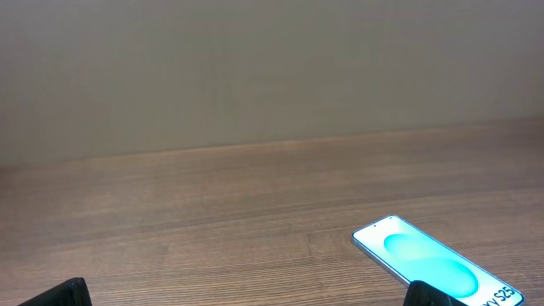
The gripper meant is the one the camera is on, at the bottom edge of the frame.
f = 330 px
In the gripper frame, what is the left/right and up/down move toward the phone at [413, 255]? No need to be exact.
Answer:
right by 0.17 m; down by 0.14 m
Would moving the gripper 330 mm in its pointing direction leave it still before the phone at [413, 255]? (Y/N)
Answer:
N
